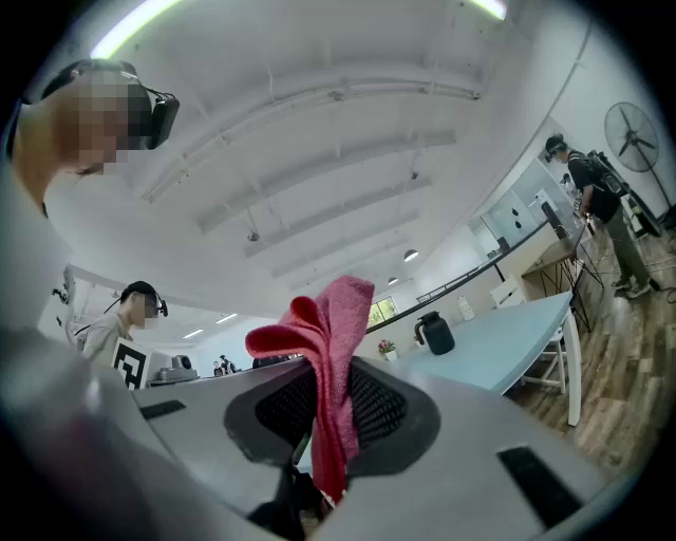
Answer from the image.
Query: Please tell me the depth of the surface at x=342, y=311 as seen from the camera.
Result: approximately 10.4 centimetres
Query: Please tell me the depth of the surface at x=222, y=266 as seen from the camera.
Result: approximately 335.0 centimetres
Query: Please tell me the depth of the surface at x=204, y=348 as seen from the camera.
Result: approximately 543.5 centimetres
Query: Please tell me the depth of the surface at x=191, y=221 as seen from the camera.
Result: approximately 219.2 centimetres
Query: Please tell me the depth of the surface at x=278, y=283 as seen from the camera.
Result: approximately 568.0 centimetres
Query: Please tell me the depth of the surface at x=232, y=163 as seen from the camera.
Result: approximately 177.4 centimetres
